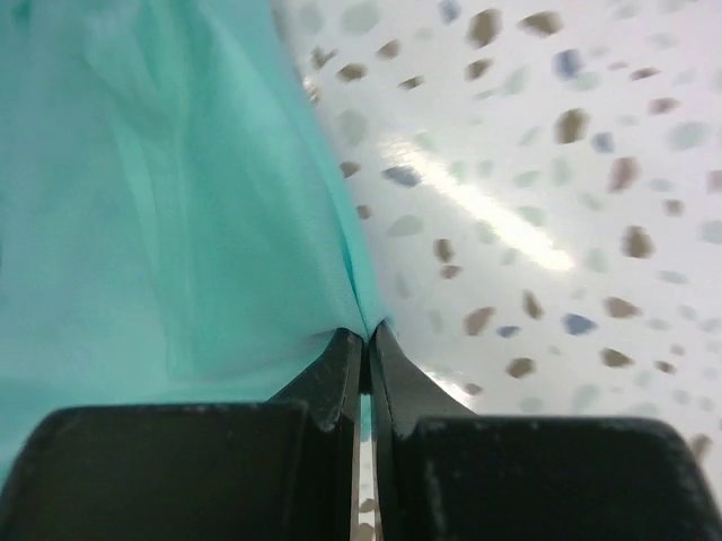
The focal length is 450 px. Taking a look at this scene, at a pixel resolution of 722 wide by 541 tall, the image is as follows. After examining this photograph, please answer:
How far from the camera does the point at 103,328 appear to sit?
222mm

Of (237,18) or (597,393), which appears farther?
(597,393)

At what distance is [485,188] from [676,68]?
0.397ft

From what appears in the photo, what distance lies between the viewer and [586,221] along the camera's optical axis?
24.9 cm

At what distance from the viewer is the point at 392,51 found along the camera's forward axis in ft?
0.77

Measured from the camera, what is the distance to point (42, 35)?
0.21 metres

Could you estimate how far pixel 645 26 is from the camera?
0.23 metres

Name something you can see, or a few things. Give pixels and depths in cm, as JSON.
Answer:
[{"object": "light turquoise t-shirt", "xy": [147, 225], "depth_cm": 21.4}]

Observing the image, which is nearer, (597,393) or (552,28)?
(552,28)

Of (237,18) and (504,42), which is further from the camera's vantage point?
(504,42)

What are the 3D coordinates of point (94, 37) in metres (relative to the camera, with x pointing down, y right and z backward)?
(-0.112, -0.129, -0.205)

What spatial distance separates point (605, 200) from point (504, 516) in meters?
0.26

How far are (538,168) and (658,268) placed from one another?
0.303 ft

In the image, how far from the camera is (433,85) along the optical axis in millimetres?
237

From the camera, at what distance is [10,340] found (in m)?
0.23

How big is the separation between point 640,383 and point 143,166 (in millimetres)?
301

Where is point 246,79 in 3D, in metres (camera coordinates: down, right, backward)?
(-0.087, -0.054, -0.193)

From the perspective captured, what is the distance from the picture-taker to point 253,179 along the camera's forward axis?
19.0 centimetres
